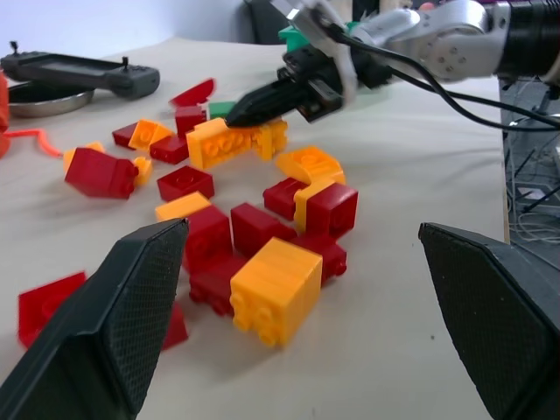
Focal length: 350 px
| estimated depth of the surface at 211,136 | 12 in |
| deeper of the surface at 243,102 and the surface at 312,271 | the surface at 243,102 |
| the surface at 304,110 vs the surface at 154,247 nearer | the surface at 154,247 |
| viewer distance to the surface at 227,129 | 13 in |
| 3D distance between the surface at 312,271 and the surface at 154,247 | 4 in |
